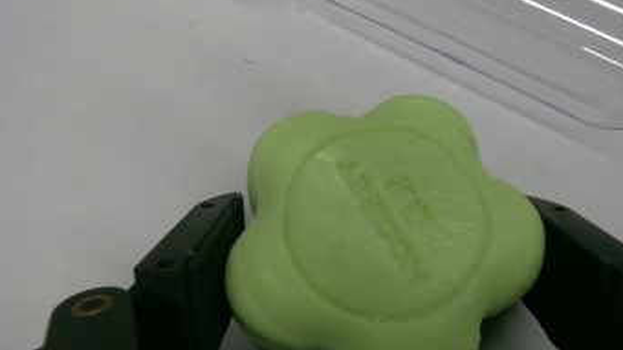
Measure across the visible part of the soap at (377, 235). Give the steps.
Real size ~ 5.1 cm
Endpoints: (248, 172), (514, 303)
Size in pixels = sqrt((514 - 248)**2 + (303 - 172)**2) = 297 px
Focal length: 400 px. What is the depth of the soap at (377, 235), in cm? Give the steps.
Distance = focal length * real size / size in pixels = 400 * 5.1 / 297 = 6.9 cm
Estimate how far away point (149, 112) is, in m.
0.122
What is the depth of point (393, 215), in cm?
6.4
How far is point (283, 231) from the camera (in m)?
0.064
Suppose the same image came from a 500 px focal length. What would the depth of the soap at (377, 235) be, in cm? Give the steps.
Distance = focal length * real size / size in pixels = 500 * 5.1 / 297 = 8.6 cm
